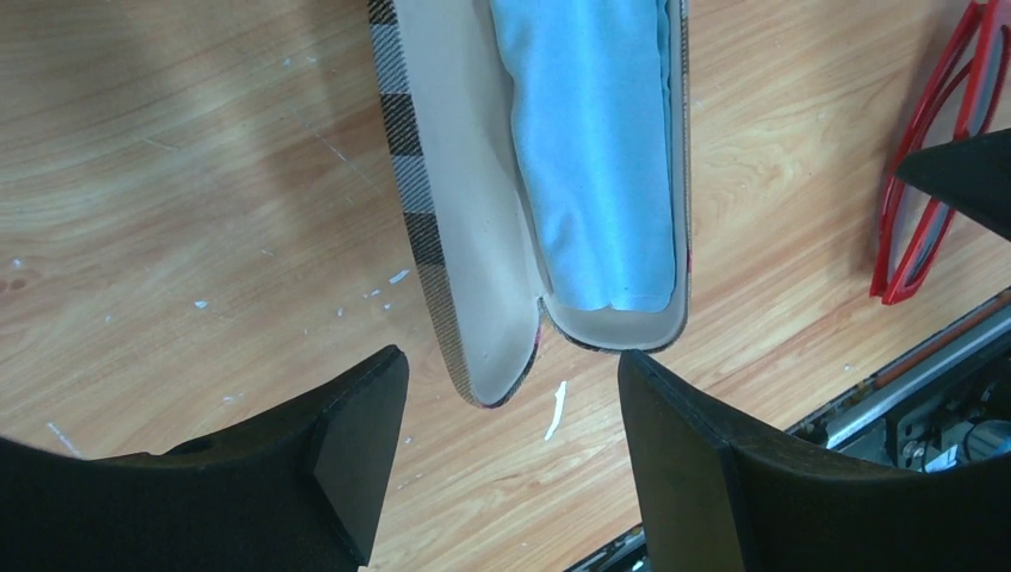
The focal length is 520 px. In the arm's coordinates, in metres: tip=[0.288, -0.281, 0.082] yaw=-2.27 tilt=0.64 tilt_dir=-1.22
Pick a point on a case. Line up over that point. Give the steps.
Case: pixel (444, 78)
Where the gripper would land: (484, 320)
Offset right in the image: about -0.012 m
Offset up in the image: about 0.075 m
Image right, in the arm's axes = (cos(yaw), sin(yaw)) = (cos(-2.27), sin(-2.27)) = (-0.644, -0.765)
Image up, in the arm's axes = (-sin(yaw), cos(yaw)) = (0.765, -0.644)
Move = offset right * image right + offset up * image up = -0.012 * (-0.644, -0.765) + 0.075 * (0.765, -0.644) = (0.065, -0.039) m
New position = tip + move = (0.288, -0.281) + (0.065, -0.039) = (0.353, -0.320) m
Distance to move = sqrt(0.065^2 + (-0.039)^2) = 0.076 m
Lined up before the move (within 0.02 m)? 0.076 >= 0.02, so no
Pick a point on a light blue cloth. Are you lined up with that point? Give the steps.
Light blue cloth: pixel (584, 48)
Where the gripper would land: (484, 320)
Offset right in the image: about 0.039 m
Offset up in the image: about 0.087 m
Image right, in the arm's axes = (cos(yaw), sin(yaw)) = (cos(-2.27), sin(-2.27)) = (-0.644, -0.765)
Image up, in the arm's axes = (-sin(yaw), cos(yaw)) = (0.765, -0.644)
Move = offset right * image right + offset up * image up = 0.039 * (-0.644, -0.765) + 0.087 * (0.765, -0.644) = (0.041, -0.086) m
New position = tip + move = (0.288, -0.281) + (0.041, -0.086) = (0.329, -0.367) m
Distance to move = sqrt(0.041^2 + (-0.086)^2) = 0.095 m
Lined up (within 0.02 m)? 0.095 >= 0.02, so no
